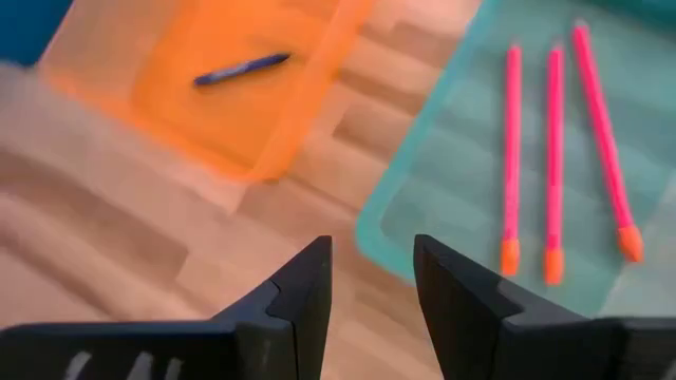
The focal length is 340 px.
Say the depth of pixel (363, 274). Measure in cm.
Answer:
26.6 cm
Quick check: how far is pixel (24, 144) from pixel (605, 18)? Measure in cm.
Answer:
51.4 cm
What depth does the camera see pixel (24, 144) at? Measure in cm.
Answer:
31.9 cm
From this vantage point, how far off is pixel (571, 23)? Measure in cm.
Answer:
26.4 cm
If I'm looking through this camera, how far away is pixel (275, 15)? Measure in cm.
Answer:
30.0 cm
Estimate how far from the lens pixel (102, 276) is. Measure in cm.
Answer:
29.4 cm
